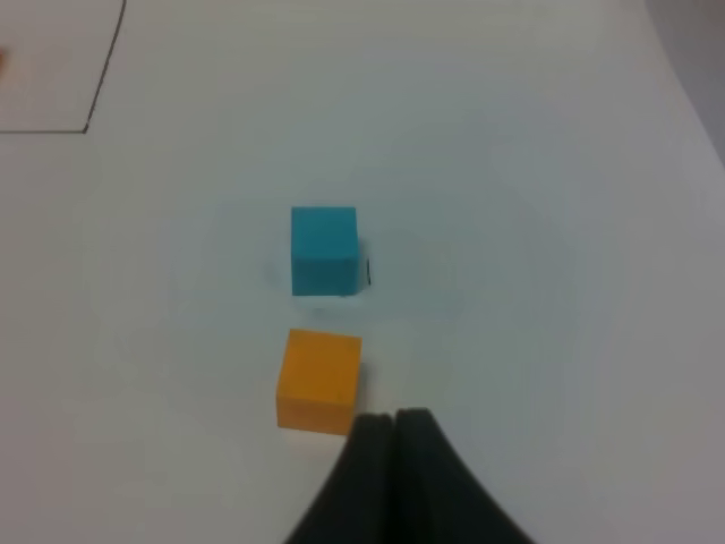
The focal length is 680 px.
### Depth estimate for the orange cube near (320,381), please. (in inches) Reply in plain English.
I'd estimate 14.0 in.

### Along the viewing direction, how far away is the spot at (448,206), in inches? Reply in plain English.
Estimated at 19.2 in.

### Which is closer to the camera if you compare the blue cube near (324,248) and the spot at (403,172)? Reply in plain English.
the blue cube near (324,248)

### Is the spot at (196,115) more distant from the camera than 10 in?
yes

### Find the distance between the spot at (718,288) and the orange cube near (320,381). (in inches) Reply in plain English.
About 11.0 in, straight-line.

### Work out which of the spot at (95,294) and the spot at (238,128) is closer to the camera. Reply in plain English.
It's the spot at (95,294).

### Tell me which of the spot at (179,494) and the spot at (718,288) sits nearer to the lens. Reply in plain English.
The spot at (179,494).

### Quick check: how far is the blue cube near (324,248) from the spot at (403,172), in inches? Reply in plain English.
roughly 5.0 in

